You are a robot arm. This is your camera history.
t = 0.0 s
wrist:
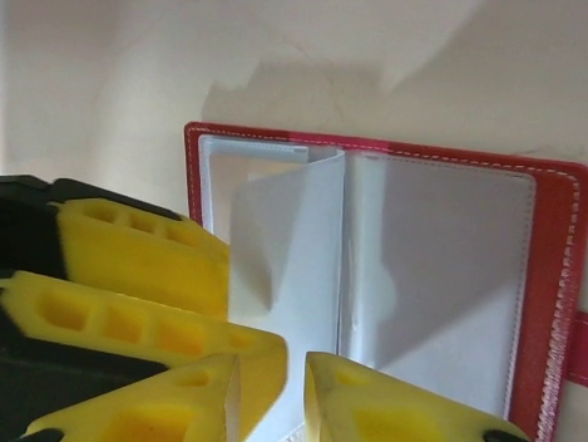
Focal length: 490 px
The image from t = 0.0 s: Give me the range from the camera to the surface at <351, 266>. about 173 millimetres
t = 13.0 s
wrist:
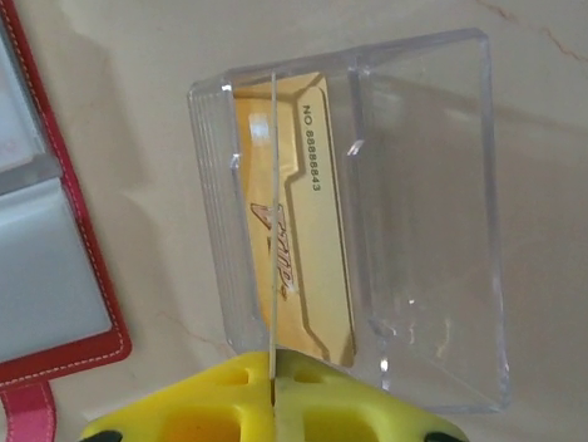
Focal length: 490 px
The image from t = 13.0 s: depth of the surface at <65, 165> about 181 millimetres
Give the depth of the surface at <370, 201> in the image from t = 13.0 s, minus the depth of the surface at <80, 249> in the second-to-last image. 63 millimetres
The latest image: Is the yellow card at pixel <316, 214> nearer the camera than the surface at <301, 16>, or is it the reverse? the yellow card at pixel <316, 214>
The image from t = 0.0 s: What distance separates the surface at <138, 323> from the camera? about 98 millimetres
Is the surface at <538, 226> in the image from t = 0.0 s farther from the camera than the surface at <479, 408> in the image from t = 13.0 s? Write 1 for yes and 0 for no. 0
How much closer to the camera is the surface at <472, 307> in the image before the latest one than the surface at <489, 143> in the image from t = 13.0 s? 40 millimetres
